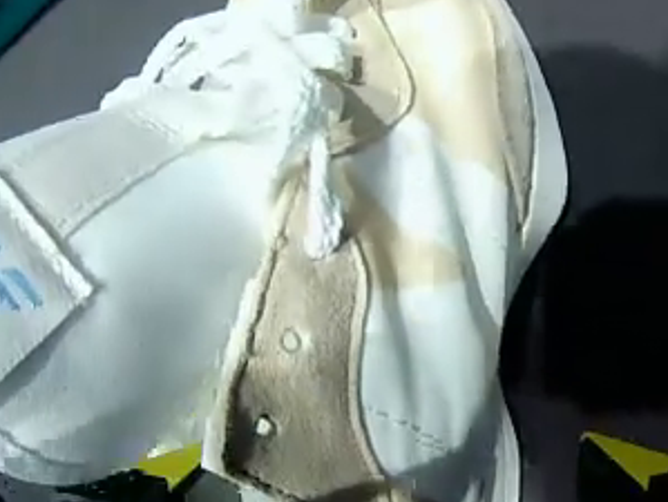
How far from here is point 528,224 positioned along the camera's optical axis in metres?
0.130

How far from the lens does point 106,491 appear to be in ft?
0.222

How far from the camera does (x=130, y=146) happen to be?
2.97 inches

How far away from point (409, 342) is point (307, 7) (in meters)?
0.078

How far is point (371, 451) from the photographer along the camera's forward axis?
7.9 centimetres

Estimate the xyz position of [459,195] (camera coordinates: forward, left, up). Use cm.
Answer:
(10.5, -2.8, 1.3)

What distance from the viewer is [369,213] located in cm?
9.1

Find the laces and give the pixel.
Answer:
(278, 99)

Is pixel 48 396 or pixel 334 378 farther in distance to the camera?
pixel 334 378

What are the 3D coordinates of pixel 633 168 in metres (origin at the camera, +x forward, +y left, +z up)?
(0.131, -0.097, 0.029)

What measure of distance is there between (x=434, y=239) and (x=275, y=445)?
5.2cm

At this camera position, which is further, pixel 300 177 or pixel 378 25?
pixel 378 25

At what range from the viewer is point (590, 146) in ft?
0.455

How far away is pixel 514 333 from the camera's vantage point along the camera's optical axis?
0.154 m

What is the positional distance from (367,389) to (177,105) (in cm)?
6.4

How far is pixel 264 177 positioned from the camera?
8.1 cm

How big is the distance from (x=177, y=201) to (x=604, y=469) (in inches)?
3.89

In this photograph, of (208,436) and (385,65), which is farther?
(385,65)
